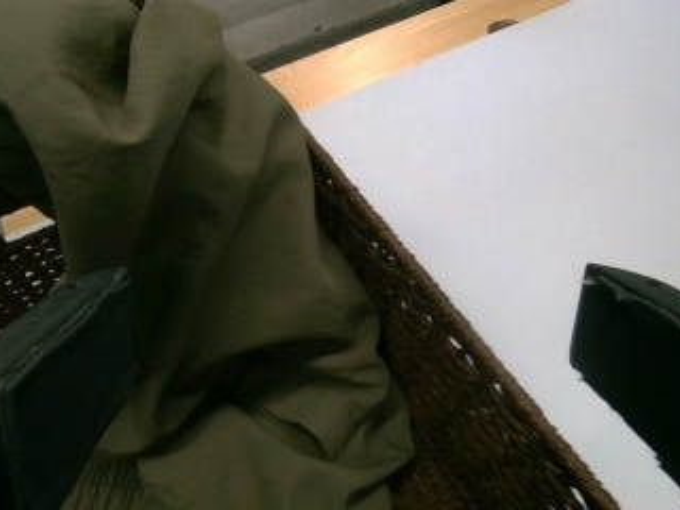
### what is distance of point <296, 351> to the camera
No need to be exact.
209 millimeters

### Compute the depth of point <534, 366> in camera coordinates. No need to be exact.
295 millimeters

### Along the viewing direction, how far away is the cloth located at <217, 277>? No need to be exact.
180 millimeters

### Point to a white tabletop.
<545, 160>

